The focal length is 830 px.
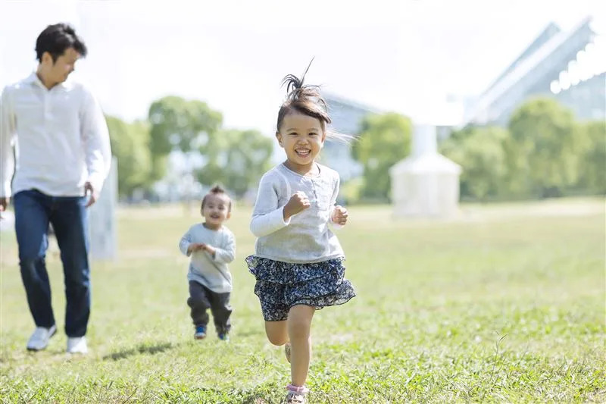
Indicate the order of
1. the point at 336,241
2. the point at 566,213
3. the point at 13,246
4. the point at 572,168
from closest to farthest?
the point at 336,241
the point at 13,246
the point at 566,213
the point at 572,168

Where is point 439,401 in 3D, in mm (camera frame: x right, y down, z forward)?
(543, 791, 3311)

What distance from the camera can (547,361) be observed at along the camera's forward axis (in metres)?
4.16

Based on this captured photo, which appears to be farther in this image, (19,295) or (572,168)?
(572,168)

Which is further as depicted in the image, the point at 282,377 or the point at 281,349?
the point at 281,349

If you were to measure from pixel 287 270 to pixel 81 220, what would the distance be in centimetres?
187

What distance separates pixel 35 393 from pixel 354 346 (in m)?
1.88

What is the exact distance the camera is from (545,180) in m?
43.2

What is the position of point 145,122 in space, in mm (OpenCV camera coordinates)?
(-9002, -4534, 47500)

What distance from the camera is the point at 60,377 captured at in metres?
4.14

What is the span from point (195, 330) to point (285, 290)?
1.57 meters

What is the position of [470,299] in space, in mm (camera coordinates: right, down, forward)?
(1705, 990, 8508)

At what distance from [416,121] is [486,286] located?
20.6 meters

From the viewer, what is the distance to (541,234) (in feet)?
72.1

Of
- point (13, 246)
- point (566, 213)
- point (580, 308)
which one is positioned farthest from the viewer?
point (566, 213)

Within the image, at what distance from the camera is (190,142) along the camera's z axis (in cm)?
3628

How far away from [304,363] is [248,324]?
10.2 feet

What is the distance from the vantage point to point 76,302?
4.97 meters

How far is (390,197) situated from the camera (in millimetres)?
48875

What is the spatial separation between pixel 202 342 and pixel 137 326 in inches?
55.5

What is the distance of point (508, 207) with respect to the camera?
41938mm

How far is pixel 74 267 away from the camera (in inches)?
193

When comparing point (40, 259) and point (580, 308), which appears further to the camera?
point (580, 308)
